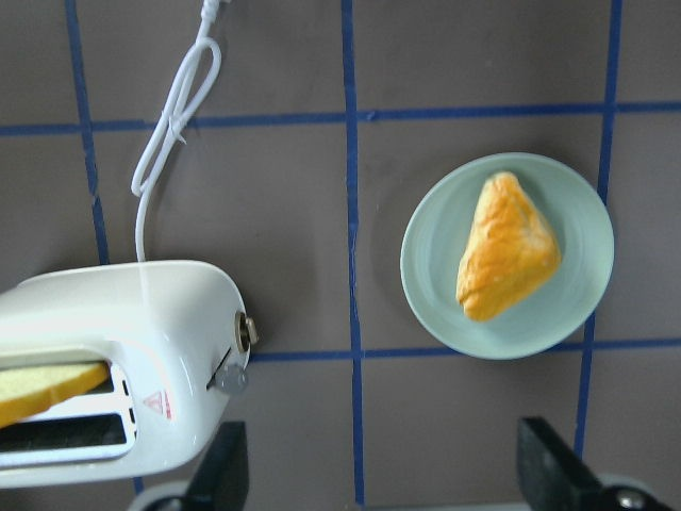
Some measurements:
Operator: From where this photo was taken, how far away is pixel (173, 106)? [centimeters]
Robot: 44.4 centimeters
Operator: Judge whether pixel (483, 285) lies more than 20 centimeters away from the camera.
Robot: yep
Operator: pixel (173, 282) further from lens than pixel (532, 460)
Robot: yep
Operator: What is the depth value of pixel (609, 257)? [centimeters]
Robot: 46.5 centimeters
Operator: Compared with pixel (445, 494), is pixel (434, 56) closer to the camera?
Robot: yep
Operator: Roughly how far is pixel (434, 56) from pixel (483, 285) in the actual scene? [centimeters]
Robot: 21.0 centimeters
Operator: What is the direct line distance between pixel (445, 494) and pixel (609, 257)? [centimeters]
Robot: 30.7 centimeters
